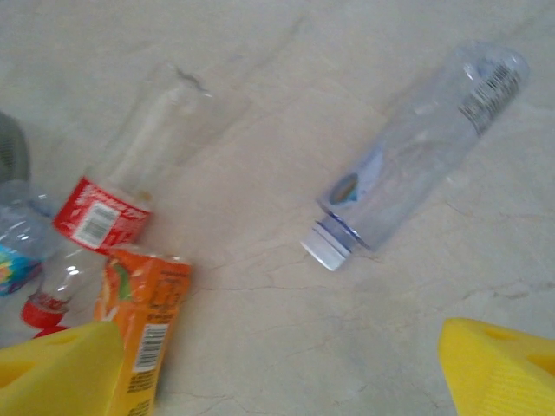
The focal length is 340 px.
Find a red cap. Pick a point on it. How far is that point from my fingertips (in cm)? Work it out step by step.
Where the fingertips would meet: at (278, 337), depth ≈ 9.3 cm
Red cap: at (37, 316), depth ≈ 27.1 cm
Forward = object depth − fingertip depth = 27.1 − 9.3 = 17.8 cm
Right of the fingertips ≈ -19.1 cm
Down from the fingertips ≈ 5.1 cm
Straight-line distance = √(forward² + right² + down²) = √(17.8² + (-19.1)² + 5.1²) = 26.6 cm
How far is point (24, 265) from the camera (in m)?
0.29
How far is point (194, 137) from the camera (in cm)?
32.0
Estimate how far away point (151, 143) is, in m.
0.30
